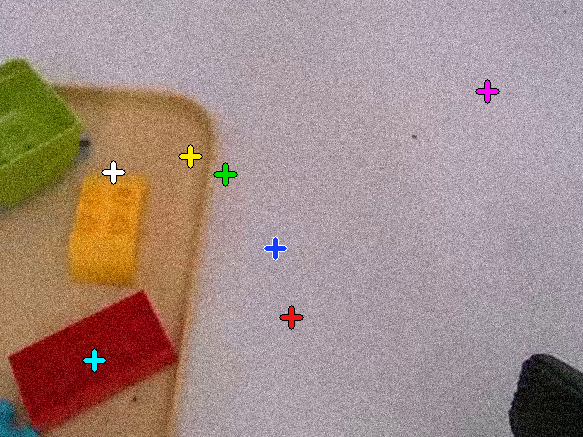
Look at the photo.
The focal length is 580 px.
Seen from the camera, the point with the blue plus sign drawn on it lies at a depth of 12 inches.
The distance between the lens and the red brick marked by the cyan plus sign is 10 inches.
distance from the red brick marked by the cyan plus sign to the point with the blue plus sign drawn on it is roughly 4 inches
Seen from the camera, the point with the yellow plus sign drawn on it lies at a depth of 13 inches.
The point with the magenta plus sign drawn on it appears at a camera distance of 15 inches.
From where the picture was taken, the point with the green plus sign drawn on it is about 13 inches away.
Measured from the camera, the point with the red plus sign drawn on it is 12 inches away.
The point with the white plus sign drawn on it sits 13 inches from the camera.
